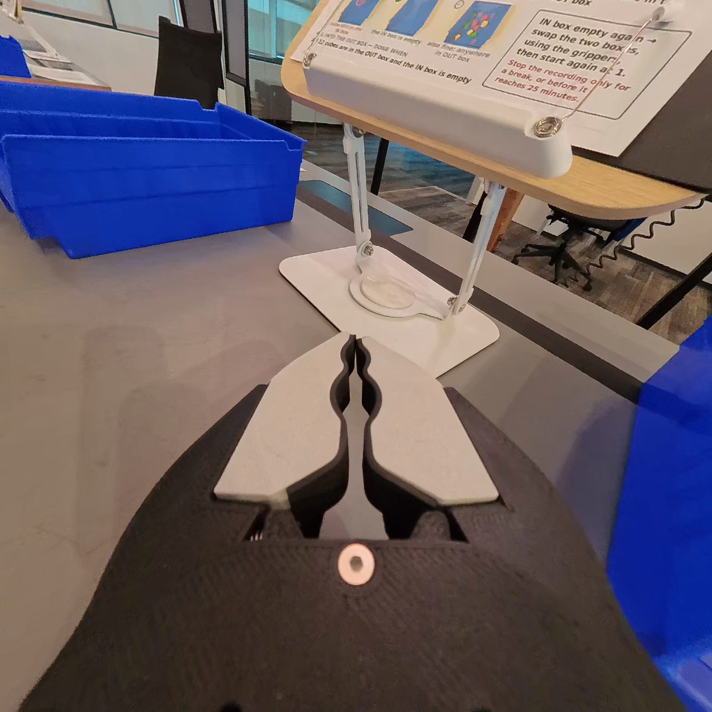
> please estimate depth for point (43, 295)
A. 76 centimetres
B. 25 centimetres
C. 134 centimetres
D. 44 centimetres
B. 25 centimetres
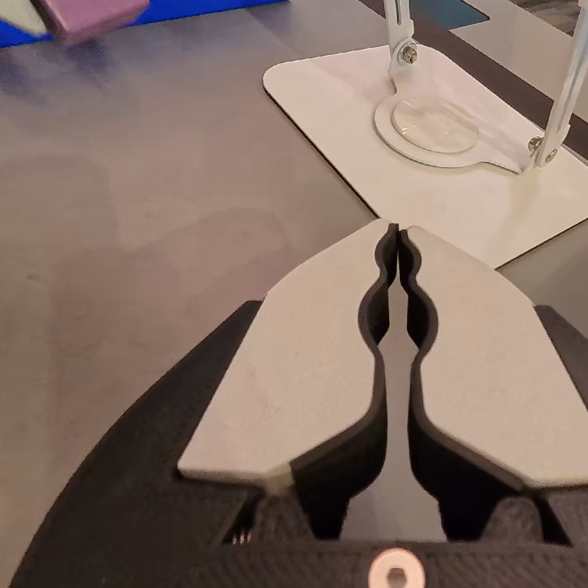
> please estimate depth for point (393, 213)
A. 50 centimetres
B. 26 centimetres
B. 26 centimetres
